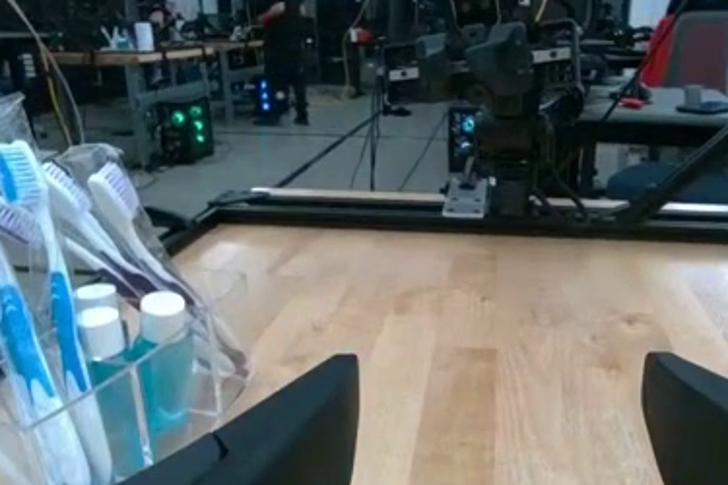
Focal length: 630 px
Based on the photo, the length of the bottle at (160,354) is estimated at 4 in.
